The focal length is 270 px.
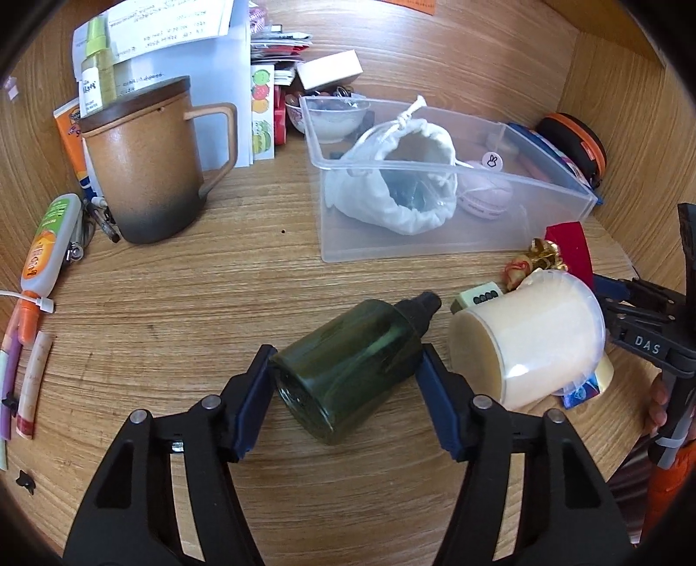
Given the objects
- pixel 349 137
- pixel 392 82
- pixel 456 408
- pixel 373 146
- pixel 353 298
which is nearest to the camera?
pixel 456 408

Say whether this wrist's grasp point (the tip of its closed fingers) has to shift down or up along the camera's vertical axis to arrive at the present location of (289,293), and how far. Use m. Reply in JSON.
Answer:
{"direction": "up", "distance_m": 0.028}

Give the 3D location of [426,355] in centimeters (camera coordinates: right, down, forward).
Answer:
(3.2, 3.0, 10.3)

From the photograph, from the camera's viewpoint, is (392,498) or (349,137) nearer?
(392,498)

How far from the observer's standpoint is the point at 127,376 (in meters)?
0.106

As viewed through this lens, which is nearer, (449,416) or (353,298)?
(449,416)

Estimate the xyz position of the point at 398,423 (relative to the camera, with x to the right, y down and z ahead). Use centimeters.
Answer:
(2.4, 6.8, 11.4)

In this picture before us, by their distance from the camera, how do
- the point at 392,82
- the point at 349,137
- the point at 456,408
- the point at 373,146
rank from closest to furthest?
the point at 456,408, the point at 373,146, the point at 349,137, the point at 392,82

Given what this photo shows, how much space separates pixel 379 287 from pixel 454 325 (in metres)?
0.058

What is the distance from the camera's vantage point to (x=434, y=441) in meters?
0.109

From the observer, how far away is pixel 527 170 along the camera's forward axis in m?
0.243

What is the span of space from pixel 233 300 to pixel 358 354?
0.306 ft

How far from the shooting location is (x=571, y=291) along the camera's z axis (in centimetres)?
9.3

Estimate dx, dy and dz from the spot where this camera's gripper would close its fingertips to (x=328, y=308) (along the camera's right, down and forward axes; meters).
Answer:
(-0.011, -0.020, 0.023)

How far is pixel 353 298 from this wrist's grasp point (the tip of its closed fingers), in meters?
0.038

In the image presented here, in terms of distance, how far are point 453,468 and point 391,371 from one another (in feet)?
0.220

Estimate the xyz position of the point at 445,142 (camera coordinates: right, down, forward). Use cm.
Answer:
(6.2, -8.9, 14.7)

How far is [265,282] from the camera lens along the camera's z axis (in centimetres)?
16.0

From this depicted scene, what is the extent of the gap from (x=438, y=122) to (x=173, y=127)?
257 millimetres

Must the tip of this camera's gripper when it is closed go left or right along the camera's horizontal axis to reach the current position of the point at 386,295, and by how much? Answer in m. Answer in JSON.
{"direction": "right", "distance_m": 0.023}

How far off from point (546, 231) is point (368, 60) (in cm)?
32.0

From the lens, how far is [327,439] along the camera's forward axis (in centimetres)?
8.7

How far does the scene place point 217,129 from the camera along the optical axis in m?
0.217

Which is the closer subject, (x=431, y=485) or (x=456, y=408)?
(x=456, y=408)

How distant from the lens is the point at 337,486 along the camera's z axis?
0.303ft

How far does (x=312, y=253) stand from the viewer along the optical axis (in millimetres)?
179

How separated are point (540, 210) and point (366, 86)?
0.979ft
